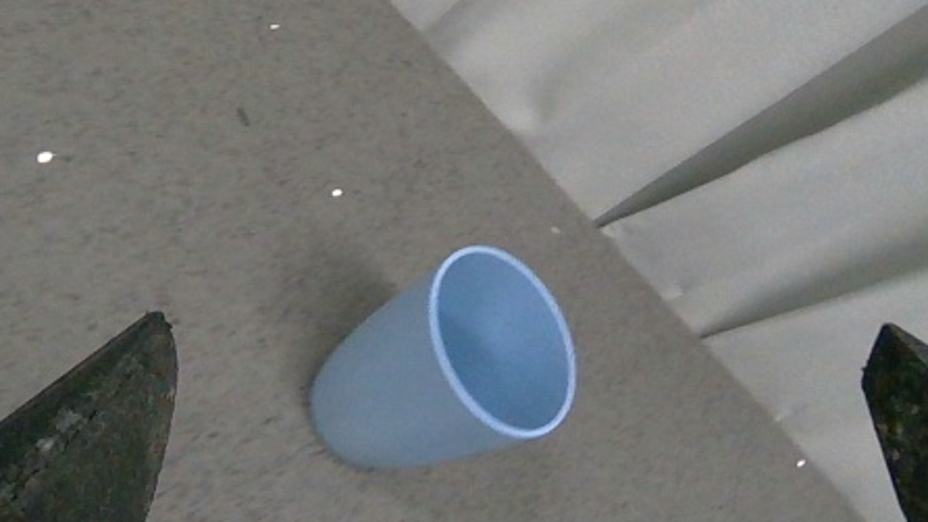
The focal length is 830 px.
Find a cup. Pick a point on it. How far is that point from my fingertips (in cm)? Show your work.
Where the fingertips would meet: pixel (513, 373), depth: about 10.2 cm
Cup: pixel (485, 350), depth: about 38.1 cm
Forward = object depth - fingertip depth = 38.1 - 10.2 = 27.9 cm
Right of the fingertips: about 1.2 cm
Down from the fingertips: about 4.8 cm
Distance = sqrt(forward^2 + right^2 + down^2) = sqrt(27.9^2 + 1.2^2 + 4.8^2) = 28.3 cm
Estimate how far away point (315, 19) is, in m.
0.517
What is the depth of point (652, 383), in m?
0.579
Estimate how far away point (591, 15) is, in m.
0.540
